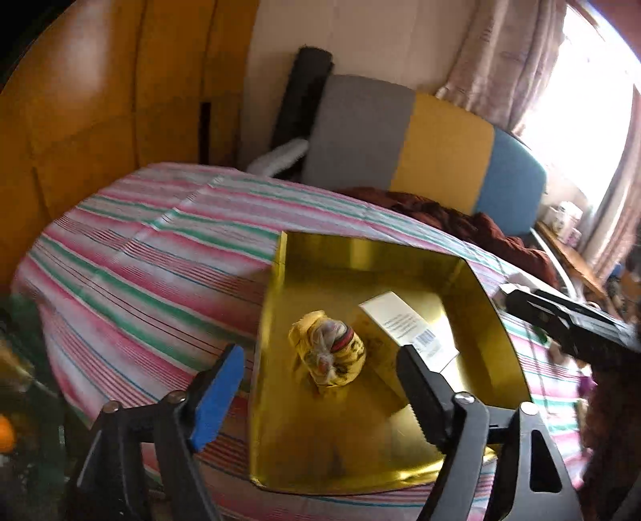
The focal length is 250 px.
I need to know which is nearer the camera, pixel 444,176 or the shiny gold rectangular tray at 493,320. The shiny gold rectangular tray at 493,320.
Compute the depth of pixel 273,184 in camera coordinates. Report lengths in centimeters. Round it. 51 cm.
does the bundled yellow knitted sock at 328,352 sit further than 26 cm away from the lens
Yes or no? No.
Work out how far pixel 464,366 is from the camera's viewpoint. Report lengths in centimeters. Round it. 25 cm.
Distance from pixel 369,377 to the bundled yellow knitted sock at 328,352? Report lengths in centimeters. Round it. 7 cm.
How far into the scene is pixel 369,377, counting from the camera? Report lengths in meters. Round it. 0.23 m.
